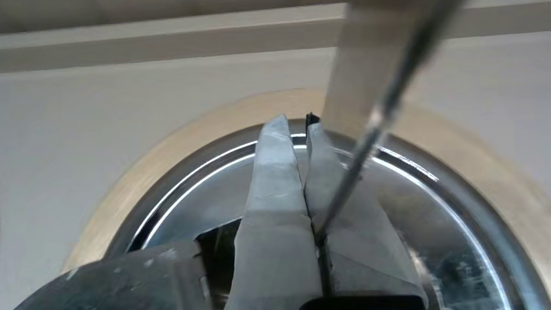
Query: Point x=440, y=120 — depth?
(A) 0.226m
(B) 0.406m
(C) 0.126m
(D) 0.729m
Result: A
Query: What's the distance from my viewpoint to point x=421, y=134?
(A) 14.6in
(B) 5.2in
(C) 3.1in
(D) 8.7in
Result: D
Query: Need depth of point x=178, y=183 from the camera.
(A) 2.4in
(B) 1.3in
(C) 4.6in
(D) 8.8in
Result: D
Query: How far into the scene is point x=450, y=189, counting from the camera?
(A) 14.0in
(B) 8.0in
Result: B
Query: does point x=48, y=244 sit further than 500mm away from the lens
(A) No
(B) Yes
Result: A
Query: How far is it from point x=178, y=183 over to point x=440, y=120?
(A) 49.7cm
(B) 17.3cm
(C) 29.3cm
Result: B
